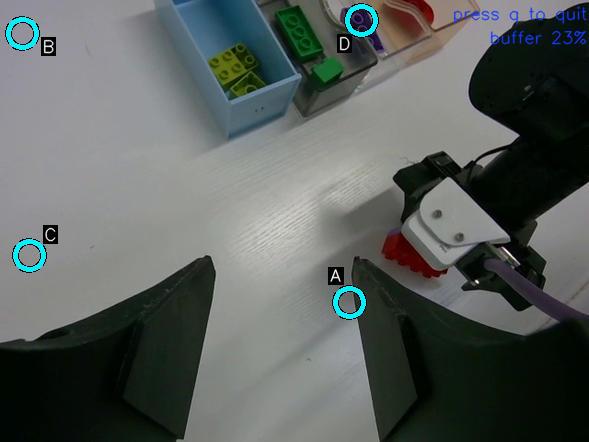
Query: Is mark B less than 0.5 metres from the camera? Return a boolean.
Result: true
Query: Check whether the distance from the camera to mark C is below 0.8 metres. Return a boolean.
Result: true
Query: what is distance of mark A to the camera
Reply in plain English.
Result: From where the picture was taken, mark A is about 0.373 metres away.
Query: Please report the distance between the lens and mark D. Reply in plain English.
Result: Mark D lies at roughly 0.426 metres from the camera.
